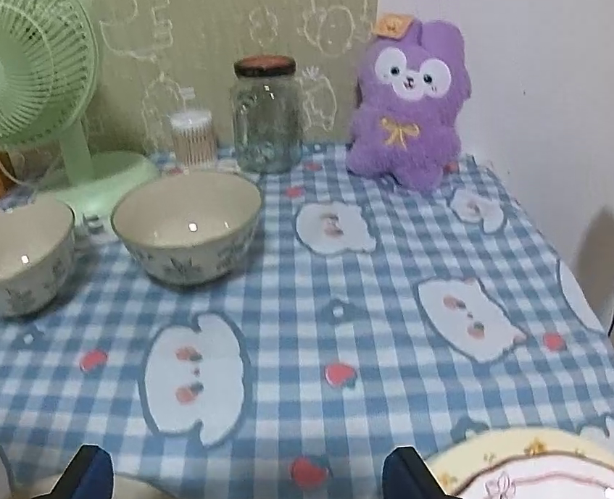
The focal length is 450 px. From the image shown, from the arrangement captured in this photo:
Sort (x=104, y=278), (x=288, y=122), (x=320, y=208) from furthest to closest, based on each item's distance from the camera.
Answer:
(x=288, y=122) > (x=320, y=208) > (x=104, y=278)

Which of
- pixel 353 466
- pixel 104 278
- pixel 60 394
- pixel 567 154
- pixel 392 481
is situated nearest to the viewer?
pixel 392 481

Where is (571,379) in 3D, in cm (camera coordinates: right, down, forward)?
(21.3, 9.0, 29.9)

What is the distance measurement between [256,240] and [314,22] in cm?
31.2

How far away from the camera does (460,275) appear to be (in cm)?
39.9

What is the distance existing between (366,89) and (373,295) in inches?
11.18

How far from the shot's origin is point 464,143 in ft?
2.077

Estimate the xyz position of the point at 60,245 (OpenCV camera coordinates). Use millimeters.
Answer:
(-191, -10, 314)

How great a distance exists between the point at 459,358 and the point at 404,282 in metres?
0.091

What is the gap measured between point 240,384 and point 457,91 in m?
0.416

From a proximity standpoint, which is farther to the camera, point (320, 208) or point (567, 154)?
point (567, 154)

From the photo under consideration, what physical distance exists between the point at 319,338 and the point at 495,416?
0.465 feet

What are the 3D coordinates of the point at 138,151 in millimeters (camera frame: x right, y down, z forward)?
(-241, -153, 615)

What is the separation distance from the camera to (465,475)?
19.7 centimetres

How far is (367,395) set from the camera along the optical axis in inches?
11.31

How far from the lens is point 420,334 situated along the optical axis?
0.336 m

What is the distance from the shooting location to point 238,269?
395 millimetres

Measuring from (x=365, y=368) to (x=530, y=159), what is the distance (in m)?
0.523

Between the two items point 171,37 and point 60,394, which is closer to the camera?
point 60,394

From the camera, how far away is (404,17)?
506mm

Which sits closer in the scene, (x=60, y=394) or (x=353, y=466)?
(x=353, y=466)

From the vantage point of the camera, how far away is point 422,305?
1.194ft

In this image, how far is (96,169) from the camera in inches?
21.04
